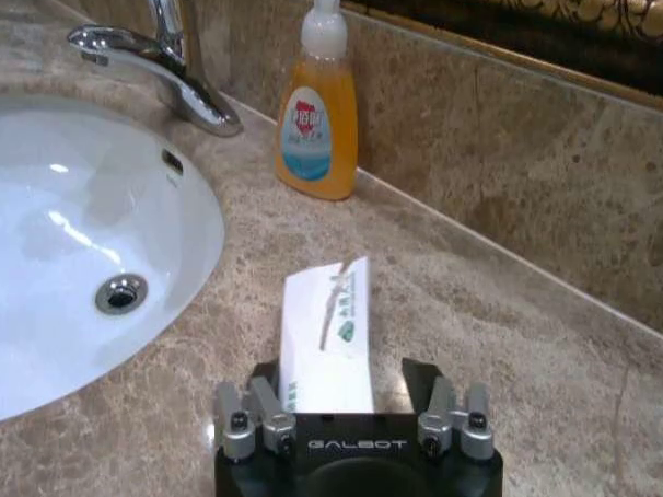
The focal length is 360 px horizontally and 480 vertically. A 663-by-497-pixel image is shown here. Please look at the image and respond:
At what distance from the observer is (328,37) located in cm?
32.4

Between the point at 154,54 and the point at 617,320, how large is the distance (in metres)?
0.505

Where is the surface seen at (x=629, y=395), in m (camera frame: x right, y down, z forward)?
(0.212, 0.079, 0.252)

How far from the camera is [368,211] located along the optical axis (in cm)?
37.0

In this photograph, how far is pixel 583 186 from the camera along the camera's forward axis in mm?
301

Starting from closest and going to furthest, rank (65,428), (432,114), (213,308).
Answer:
1. (65,428)
2. (213,308)
3. (432,114)

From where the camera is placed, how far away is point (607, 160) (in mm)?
286

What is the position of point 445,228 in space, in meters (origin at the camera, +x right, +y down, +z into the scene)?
(0.118, -0.015, 0.369)

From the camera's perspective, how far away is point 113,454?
7.08 inches

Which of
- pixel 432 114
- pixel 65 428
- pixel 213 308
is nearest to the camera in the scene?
pixel 65 428

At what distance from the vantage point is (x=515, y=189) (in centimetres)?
33.2

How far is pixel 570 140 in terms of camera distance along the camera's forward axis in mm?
297

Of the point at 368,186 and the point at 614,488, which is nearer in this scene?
the point at 614,488

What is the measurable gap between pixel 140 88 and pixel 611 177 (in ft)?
1.837

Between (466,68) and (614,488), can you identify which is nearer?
(614,488)

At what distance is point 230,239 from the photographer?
1.027 ft

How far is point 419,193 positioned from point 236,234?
0.198 meters

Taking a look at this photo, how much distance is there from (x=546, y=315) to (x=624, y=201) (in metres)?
0.090

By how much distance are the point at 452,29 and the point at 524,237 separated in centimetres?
16.0

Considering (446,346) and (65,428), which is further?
(446,346)

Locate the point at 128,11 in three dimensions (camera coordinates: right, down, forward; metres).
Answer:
(-0.354, -0.309, 0.618)

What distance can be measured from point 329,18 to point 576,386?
0.969ft

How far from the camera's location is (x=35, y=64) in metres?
0.527
